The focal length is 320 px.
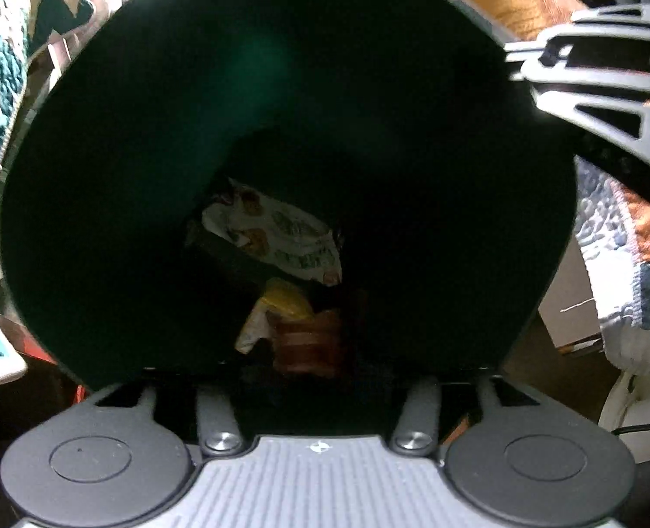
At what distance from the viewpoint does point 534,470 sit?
0.142 feet

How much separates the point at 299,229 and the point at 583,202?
26.0 cm

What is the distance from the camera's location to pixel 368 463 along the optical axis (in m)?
0.054

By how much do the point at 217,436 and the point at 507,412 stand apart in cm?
6.8

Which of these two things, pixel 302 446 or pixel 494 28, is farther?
pixel 494 28

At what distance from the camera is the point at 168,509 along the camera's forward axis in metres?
0.038

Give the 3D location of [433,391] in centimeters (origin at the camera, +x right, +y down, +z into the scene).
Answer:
(3.0, 3.5, 8.1)

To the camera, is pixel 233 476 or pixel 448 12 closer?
pixel 233 476

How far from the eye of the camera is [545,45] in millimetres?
82

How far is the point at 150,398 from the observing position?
0.071 meters

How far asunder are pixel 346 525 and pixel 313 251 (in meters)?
0.289

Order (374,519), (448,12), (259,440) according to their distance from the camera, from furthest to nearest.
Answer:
(448,12)
(259,440)
(374,519)

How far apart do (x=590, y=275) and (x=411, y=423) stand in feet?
0.681

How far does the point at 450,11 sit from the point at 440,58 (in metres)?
0.031

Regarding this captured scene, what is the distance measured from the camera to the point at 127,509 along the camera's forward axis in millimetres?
34

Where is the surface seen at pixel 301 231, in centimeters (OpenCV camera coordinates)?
(-2.3, -3.3, 32.6)

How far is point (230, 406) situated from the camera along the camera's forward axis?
0.244ft

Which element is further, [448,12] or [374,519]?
[448,12]

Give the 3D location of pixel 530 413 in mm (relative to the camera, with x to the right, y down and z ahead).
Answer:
(50, 36, 62)

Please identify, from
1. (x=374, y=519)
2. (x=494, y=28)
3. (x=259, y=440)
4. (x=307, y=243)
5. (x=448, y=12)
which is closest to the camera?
(x=374, y=519)

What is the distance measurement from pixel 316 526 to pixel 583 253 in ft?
0.826

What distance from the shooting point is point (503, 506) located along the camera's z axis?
37 millimetres

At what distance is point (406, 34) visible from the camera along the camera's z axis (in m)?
0.123
